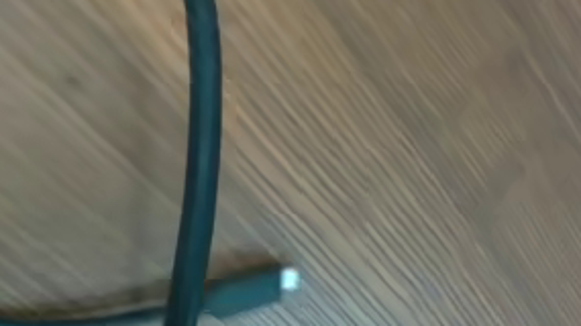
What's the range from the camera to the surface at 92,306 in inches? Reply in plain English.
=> Estimated at 6.8 inches.
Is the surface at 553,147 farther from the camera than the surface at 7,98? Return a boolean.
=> true
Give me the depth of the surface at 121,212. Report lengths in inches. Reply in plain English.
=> Around 6.8 inches.
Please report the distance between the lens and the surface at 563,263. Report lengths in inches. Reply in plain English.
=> That's 10.7 inches.
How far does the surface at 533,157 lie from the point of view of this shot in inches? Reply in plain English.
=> The camera is 9.9 inches from the surface at 533,157.
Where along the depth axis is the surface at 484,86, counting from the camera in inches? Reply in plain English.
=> Roughly 9.2 inches from the viewpoint.
